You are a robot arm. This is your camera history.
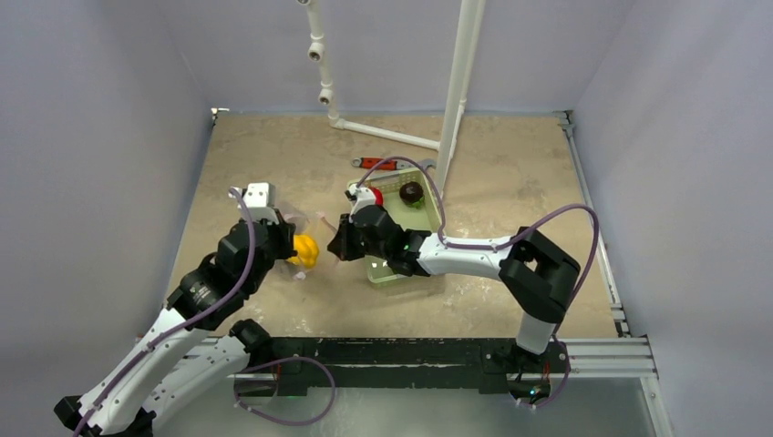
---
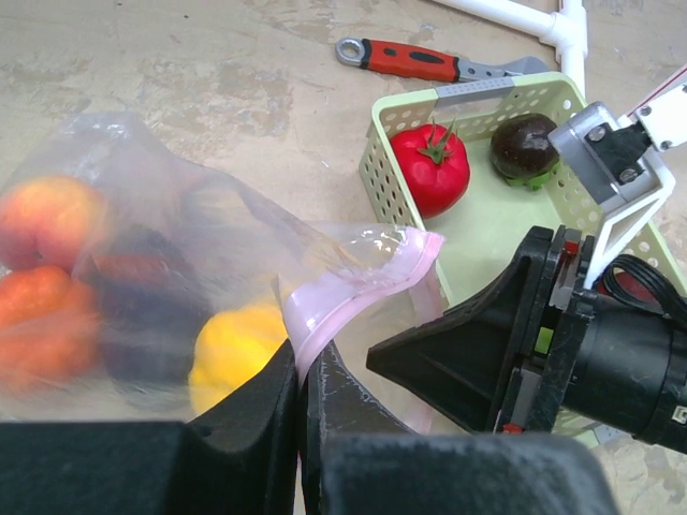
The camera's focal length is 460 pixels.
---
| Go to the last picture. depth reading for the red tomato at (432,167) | 38 centimetres |
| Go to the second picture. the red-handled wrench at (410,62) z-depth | 48 centimetres |
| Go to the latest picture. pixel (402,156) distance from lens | 38 centimetres |
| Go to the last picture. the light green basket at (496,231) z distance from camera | 45 centimetres |
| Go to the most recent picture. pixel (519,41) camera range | 55 centimetres |
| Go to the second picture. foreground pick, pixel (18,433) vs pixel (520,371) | pixel (18,433) |
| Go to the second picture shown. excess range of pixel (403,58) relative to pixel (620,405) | 29 centimetres |
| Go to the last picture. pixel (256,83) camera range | 45 centimetres |
